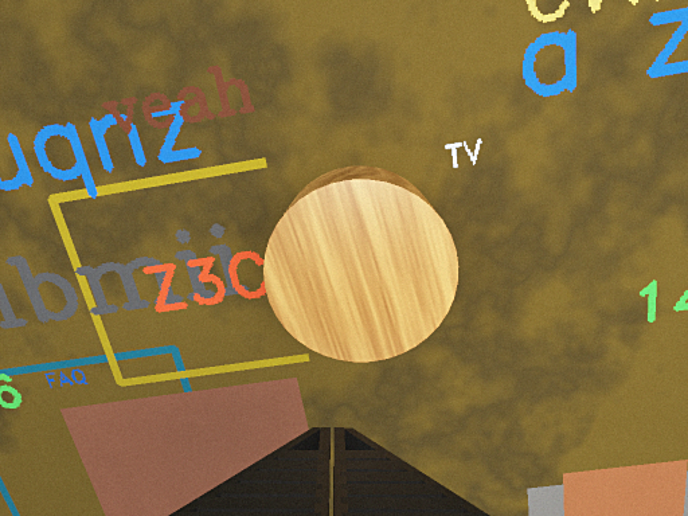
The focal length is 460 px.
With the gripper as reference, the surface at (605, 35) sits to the right.
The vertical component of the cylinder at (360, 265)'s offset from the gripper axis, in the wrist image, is 3.3 cm up.
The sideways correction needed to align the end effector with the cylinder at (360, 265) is 0.7 cm right.
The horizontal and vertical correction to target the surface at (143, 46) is 4.8 cm left and 8.3 cm up.
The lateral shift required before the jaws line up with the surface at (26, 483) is 11.0 cm left.
